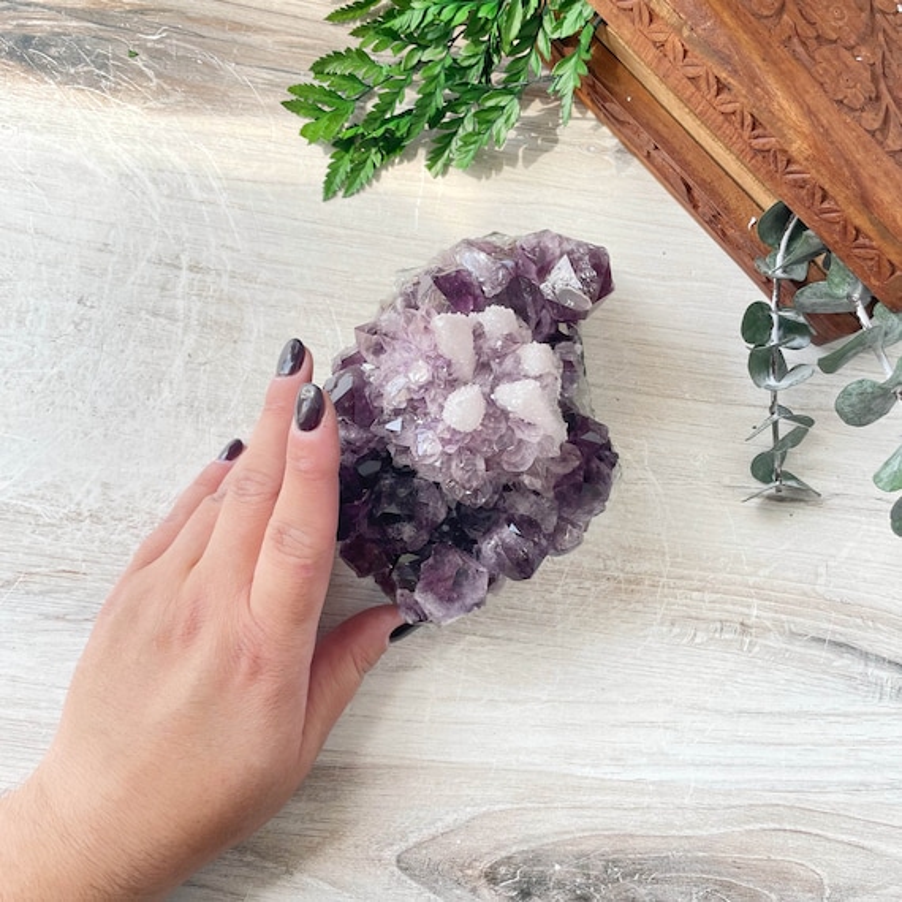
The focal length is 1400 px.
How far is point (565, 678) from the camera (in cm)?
53.7
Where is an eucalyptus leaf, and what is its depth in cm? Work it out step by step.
Pixel: (852, 348)
Edge pixels: (822, 369), (882, 328)
Span in the image = sqrt((882 - 822)**2 + (369 - 328)**2) = 73 px
Real span ~ 2.4 cm
Depth = focal length * real span / span in the image = 1400 * 2.4 / 73 = 46.0 cm
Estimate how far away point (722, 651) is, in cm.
53.9
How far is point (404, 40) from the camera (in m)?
0.53
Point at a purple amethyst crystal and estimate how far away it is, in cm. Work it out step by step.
Pixel: (472, 424)
Edge pixels: (415, 621), (529, 234)
Span in the image = sqrt((529 - 415)**2 + (621 - 234)**2) = 403 px
Real span ~ 13.4 cm
Depth = focal length * real span / span in the image = 1400 * 13.4 / 403 = 46.6 cm
